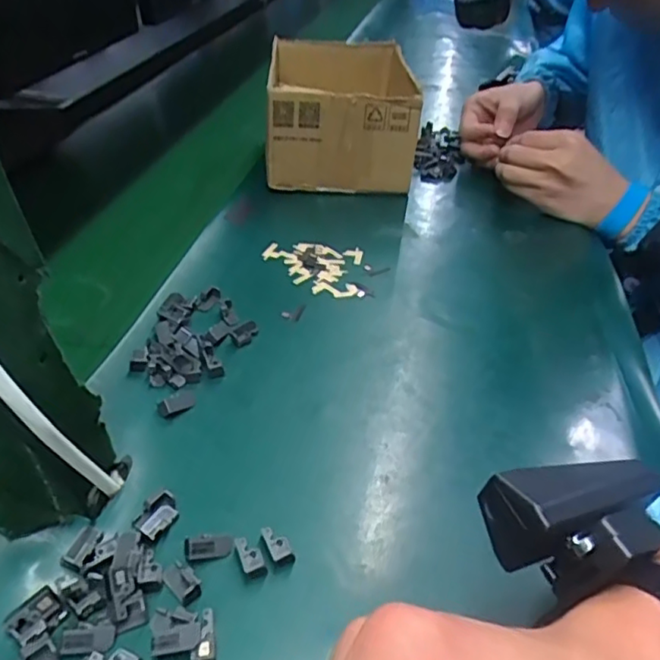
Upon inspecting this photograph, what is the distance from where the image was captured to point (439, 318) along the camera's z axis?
462mm

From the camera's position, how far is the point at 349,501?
32.3 cm

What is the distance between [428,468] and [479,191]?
1.221 feet

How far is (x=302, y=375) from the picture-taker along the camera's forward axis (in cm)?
40.0

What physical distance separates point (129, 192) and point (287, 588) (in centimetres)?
82.3

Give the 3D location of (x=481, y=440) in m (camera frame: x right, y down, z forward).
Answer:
(0.090, 0.066, 0.357)

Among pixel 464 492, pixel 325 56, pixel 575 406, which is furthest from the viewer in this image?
pixel 325 56

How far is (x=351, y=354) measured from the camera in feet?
1.360

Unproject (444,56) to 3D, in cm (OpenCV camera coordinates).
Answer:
(26.7, -63.5, 139.4)

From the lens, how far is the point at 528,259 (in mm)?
532

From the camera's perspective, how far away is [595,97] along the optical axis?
26.94 inches

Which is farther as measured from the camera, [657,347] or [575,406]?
[657,347]

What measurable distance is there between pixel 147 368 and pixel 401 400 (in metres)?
0.166

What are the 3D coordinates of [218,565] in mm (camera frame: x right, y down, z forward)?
(-54, 114, 291)

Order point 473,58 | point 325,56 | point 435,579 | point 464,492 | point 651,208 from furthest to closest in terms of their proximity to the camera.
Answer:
point 473,58, point 325,56, point 651,208, point 464,492, point 435,579

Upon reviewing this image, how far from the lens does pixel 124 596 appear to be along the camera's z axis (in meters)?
0.267

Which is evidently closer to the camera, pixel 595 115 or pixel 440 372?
pixel 440 372

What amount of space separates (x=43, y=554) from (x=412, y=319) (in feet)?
0.938

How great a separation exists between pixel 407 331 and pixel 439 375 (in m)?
0.049

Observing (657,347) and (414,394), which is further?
(657,347)

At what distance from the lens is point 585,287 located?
50.2 cm

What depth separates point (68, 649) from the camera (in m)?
0.254

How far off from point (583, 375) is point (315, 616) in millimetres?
247
